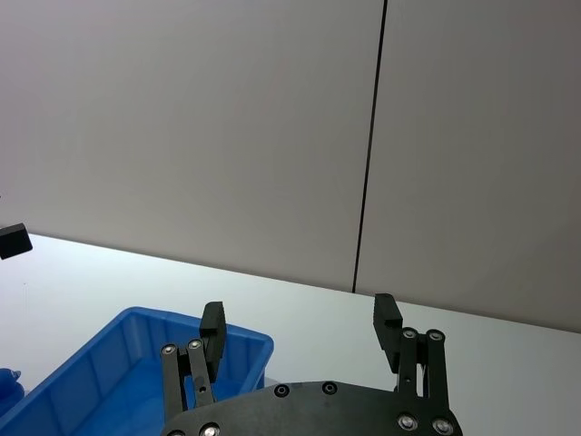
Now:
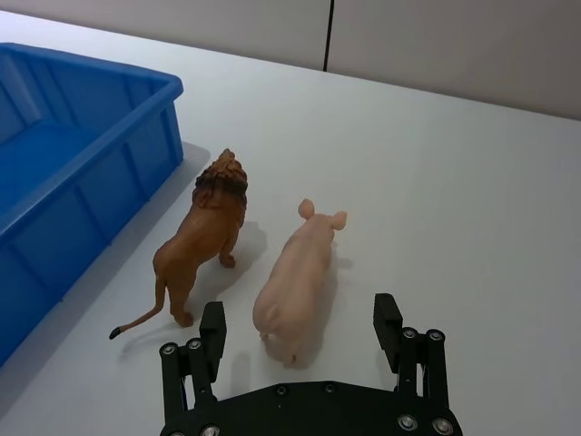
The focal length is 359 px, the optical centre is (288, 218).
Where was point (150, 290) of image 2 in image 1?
out of view
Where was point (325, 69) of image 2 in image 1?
[354, 290]
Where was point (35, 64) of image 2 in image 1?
[154, 322]
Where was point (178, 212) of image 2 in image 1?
out of view
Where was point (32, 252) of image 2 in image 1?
out of view
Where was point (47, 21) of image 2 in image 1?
[128, 252]
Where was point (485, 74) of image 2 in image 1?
[488, 297]
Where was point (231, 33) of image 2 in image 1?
[279, 263]
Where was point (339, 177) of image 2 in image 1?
hidden
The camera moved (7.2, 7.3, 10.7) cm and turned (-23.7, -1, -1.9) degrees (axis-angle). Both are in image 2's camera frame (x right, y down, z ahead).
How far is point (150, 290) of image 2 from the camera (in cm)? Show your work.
In image 1: out of view, so can't triangulate
Estimated depth ≈ 23.0 cm
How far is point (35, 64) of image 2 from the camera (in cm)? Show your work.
In image 1: (154, 322)
Lens distortion: small
Without the rotation = (154, 322) rotated by (23.7, 1, 1.9) degrees = (164, 166)
Shift in x = 164 - 35 = 129 px
Pixels from centre = 164 - 288 = -124 px
Depth = (focal length * move right - pixels from centre * move ahead) / shift = (359 * 7.2 - (-124) * 10.7) / 129 = (2584.8 - (-1326.8)) / 129 = 3911.6 / 129 = 30.3 cm
